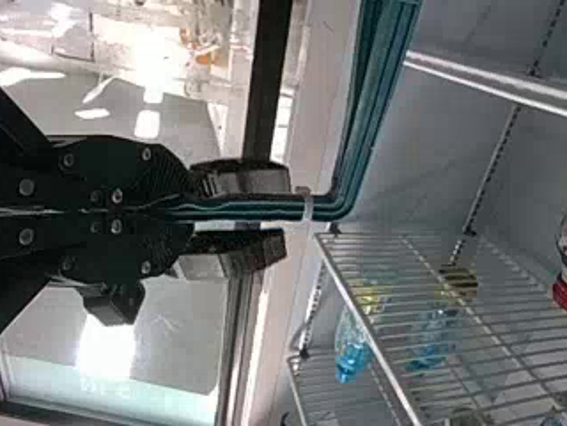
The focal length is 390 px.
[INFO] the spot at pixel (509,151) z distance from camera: 62.8 cm.
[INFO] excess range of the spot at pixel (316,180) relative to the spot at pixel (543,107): 38.0 cm.
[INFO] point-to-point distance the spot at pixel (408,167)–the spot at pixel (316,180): 15.1 cm.
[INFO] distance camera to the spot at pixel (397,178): 60.9 cm.
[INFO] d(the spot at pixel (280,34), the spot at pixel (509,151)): 43.3 cm.
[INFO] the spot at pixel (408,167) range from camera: 60.4 cm.
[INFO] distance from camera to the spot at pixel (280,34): 48.9 cm.
